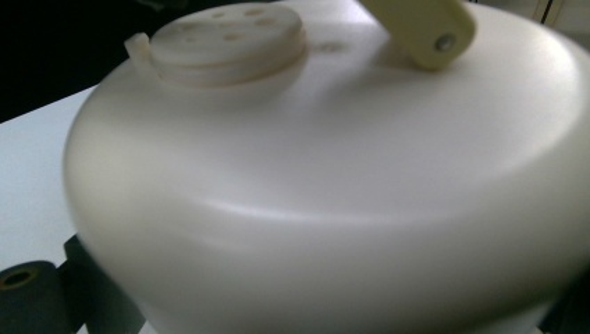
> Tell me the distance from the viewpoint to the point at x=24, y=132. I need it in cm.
29.6 cm
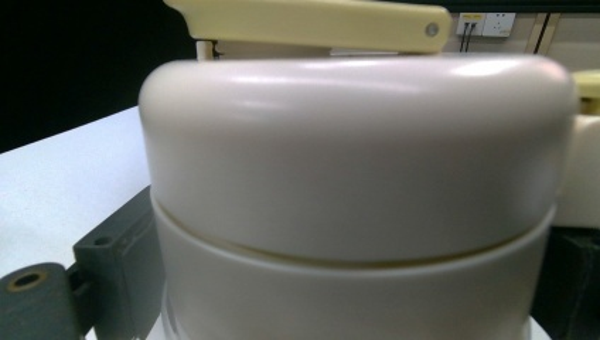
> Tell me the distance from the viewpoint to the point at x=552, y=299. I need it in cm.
6.6 cm
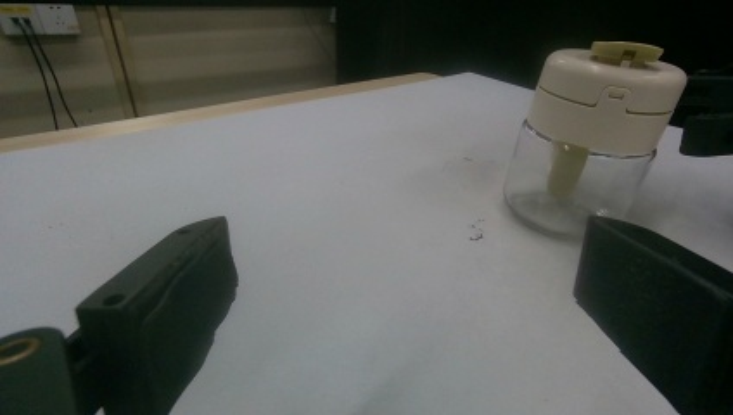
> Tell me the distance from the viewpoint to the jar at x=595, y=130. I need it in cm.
22.7 cm
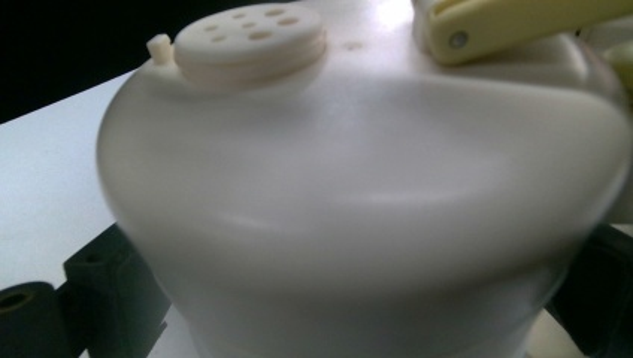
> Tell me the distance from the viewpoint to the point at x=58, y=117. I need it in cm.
32.2 cm
